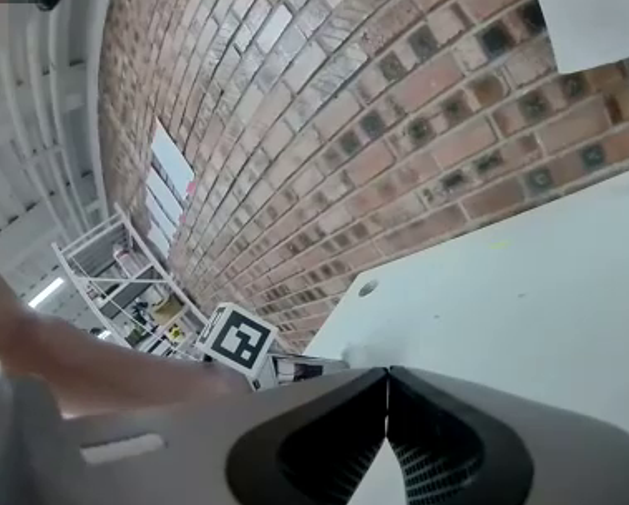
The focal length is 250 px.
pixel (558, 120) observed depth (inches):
9.3
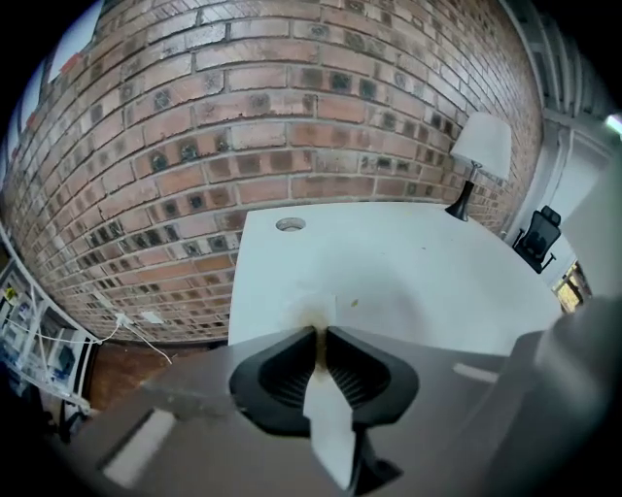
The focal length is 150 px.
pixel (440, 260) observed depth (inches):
8.5
